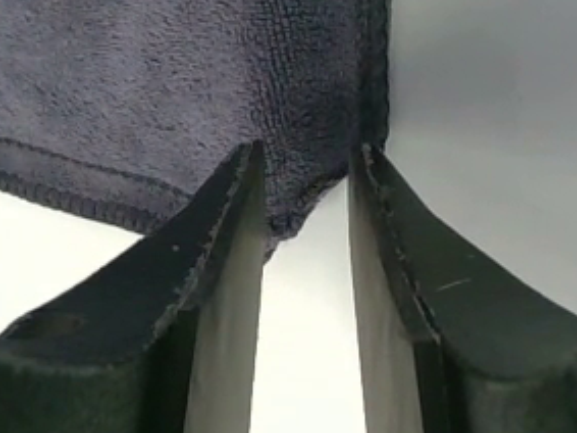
is the spot at pixel (123, 282) closer than 21 centimetres to the camera
(a) No (b) Yes
=> b
Say how far the spot at pixel (27, 125) is from the spot at pixel (549, 239).
(a) 14.0 centimetres (b) 19.9 centimetres (c) 9.9 centimetres (d) 6.9 centimetres
=> a
Compared to the spot at pixel (225, 256), how much farther from the lens is the spot at pixel (27, 125)?
(a) 6.5 centimetres (b) 11.3 centimetres (c) 19.7 centimetres
=> b
For my depth test, please say which of the spot at pixel (549, 239) and the spot at pixel (98, 84) is the farther object.
(a) the spot at pixel (549, 239) (b) the spot at pixel (98, 84)
=> b
Estimate the real-world distance between the spot at pixel (153, 41) and the spot at pixel (123, 282).
(a) 15.1 centimetres (b) 38.1 centimetres (c) 24.0 centimetres (d) 9.5 centimetres
=> d
Please report the distance between the lens and the spot at pixel (153, 41).
(a) 17.1 centimetres (b) 34.5 centimetres
=> a
Give the depth of the spot at pixel (457, 43) relative to the camera.
(a) 8.7 centimetres (b) 15.0 centimetres (c) 5.1 centimetres
=> b
what's the real distance the spot at pixel (98, 84) to the spot at pixel (225, 256)
(a) 21.4 centimetres (b) 10.1 centimetres
=> b
